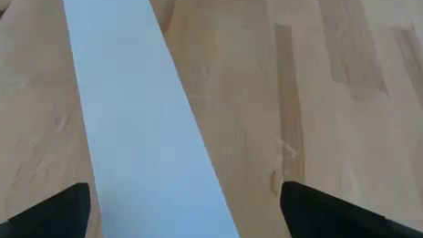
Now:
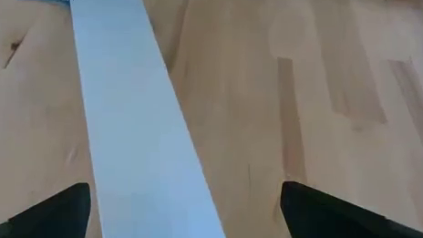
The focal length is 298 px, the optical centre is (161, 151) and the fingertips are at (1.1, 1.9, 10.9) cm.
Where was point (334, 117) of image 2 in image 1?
[333, 86]
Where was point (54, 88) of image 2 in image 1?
[42, 57]
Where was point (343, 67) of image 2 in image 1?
[343, 34]
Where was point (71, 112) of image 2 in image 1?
[62, 81]
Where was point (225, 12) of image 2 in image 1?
out of view
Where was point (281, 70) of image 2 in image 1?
[278, 38]
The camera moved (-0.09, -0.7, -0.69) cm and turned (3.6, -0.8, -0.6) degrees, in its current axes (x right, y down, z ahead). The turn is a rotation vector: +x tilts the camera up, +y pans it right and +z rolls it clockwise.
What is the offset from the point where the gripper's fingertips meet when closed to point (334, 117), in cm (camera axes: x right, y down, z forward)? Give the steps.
In image 1: (333, 86)
Lens distortion: small
Without the rotation = (333, 86) rotated by (-3.6, 0.8, 0.6) degrees = (337, 107)
Disparity in y = 107 − 117 = -10 px
Pixels from centre = 107 − 151 = -44 px
Depth = (focal length × move down − pixels from centre × move ahead) ÷ disparity = (298 × (-0.7) − (-44) × (-0.69)) ÷ (-10) = (-208.6 − 30.36) ÷ (-10) = -238.96 ÷ (-10) = 23.9 cm
Right of the camera = (x − centre x) × depth ÷ focal length = (334 − 161) × 23.9 ÷ 298 = 13.9 cm
Down from the camera = (y − centre y) × depth ÷ focal length = (117 − 151) × 23.9 ÷ 298 = -2.7 cm
Offset = (right, down, depth) − fingertips = (13.9, -2.7, 23.9) − (1.1, 1.9, 10.9) = (12.8, -4.6, 13.0) cm
Between the fingers? no
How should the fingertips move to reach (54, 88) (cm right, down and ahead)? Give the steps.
In image 1: (42, 57)
Lens distortion: small
Without the rotation = (42, 57) rotated by (-3.6, 0.8, 0.6) degrees = (50, 76)
Disparity in y = 76 − 88 = -12 px
Pixels from centre = 76 − 151 = -75 px
Depth = (focal length × move down − pixels from centre × move ahead) ÷ disparity = (298 × (-0.7) − (-75) × (-0.69)) ÷ (-12) = (-208.6 − 51.75) ÷ (-12) = -260.35 ÷ (-12) = 21.7 cm
Right of the camera = (x − centre x) × depth ÷ focal length = (54 − 161) × 21.7 ÷ 298 = -7.8 cm
Down from the camera = (y − centre y) × depth ÷ focal length = (88 − 151) × 21.7 ÷ 298 = -4.6 cm
Offset = (right, down, depth) − fingertips = (-7.8, -4.6, 21.7) − (1.1, 1.9, 10.9) = (-8.9, -6.5, 10.8) cm
Between the fingers? no
